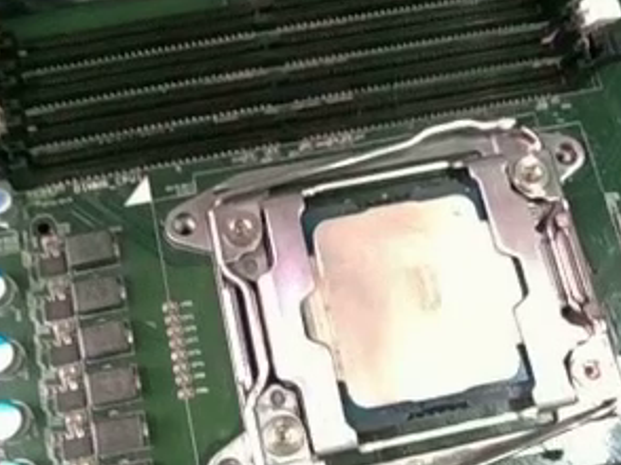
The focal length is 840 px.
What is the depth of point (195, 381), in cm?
18.5
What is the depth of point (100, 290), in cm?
18.4
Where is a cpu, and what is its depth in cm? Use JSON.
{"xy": [415, 299], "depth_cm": 18.5}
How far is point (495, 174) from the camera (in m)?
0.196
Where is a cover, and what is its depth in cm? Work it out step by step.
Location: (269, 322)
Edge pixels: (233, 366), (582, 250)
Size in the image = sqrt((582 - 233)^2 + (366 - 250)^2) = 368 px
Real size ≈ 8.4 cm
Distance from the camera = focal length * real size / size in the image = 840 * 8.4 / 368 = 19.2 cm
